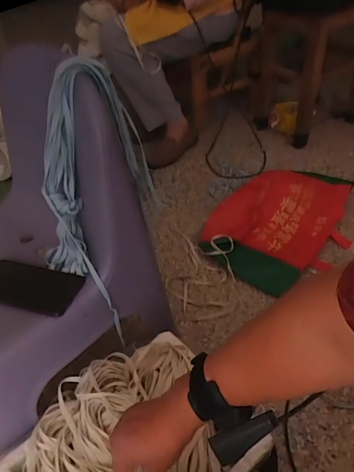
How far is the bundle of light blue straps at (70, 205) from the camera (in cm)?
57.5
